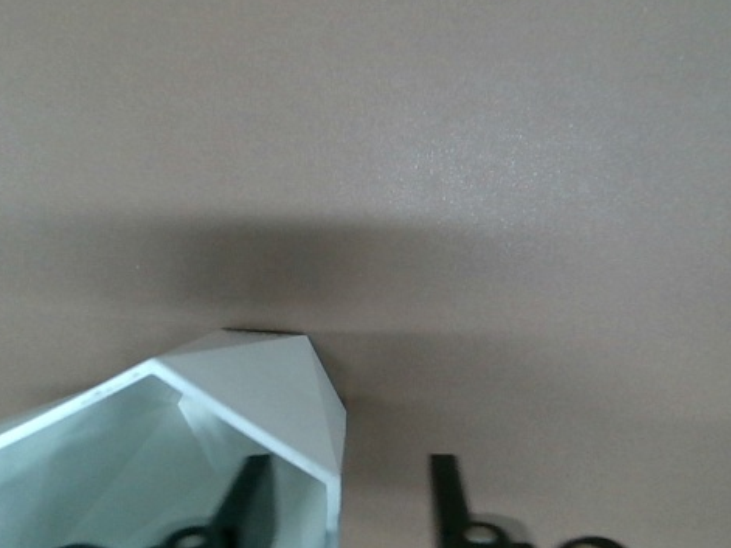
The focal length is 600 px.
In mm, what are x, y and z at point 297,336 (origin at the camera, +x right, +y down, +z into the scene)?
(-25, 23, 221)

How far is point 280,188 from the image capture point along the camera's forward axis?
0.218 meters

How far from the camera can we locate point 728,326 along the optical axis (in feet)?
0.701

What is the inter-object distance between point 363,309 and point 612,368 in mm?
94

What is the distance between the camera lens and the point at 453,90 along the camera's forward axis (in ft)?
0.690

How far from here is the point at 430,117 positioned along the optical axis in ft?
0.694

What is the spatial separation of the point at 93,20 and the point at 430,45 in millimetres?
120

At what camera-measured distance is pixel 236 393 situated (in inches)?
5.20

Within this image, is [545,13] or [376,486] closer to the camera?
[545,13]

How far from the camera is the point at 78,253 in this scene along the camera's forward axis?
0.736 ft

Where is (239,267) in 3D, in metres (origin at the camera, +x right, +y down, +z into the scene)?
(-0.046, -0.002, 0.222)

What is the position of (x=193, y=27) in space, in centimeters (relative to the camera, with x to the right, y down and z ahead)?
(-6.1, -8.7, 21.3)

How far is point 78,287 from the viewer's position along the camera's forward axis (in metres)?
0.226

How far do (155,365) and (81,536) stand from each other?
7.0 cm

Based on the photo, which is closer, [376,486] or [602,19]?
[602,19]

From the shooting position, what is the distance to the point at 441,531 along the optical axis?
0.124 m

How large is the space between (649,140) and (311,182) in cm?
12.1

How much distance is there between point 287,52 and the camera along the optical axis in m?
0.212

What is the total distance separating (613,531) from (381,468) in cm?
9.2

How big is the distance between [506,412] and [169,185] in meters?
0.149
